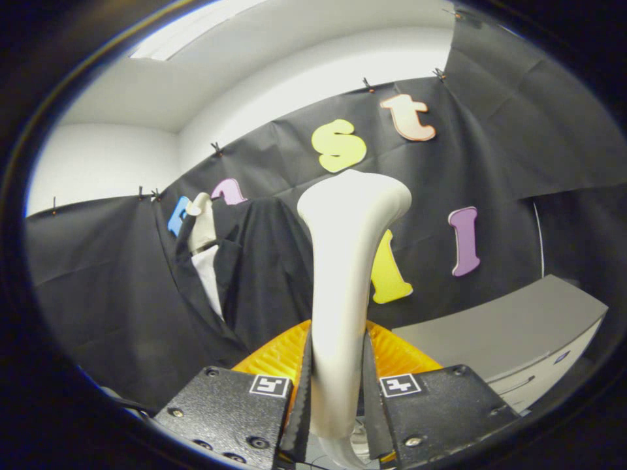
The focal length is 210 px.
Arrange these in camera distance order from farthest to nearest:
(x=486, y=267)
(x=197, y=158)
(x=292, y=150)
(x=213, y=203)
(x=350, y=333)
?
(x=197, y=158) → (x=292, y=150) → (x=486, y=267) → (x=213, y=203) → (x=350, y=333)

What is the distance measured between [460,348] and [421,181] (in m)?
0.625

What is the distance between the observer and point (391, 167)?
0.700 m

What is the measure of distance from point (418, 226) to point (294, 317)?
1.829 ft

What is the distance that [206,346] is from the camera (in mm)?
439

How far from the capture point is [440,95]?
1.840ft

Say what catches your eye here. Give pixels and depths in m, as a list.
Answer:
- white plastic garment steamer handle [344,261]: 0.121 m

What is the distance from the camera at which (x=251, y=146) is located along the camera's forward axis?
89.8 cm

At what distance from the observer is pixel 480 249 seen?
1.977 feet

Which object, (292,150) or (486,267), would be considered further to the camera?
(292,150)

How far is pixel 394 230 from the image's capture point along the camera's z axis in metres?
0.706

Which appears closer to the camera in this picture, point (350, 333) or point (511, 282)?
point (350, 333)

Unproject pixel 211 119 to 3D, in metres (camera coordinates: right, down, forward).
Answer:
(-0.954, -1.161, 1.422)

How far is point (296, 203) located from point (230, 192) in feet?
1.168

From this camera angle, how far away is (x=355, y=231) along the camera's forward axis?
0.125 metres

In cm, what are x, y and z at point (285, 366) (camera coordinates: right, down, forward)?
(-1.6, 7.3, 8.3)

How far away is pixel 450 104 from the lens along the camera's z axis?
0.550 meters

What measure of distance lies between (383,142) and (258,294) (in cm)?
72.7
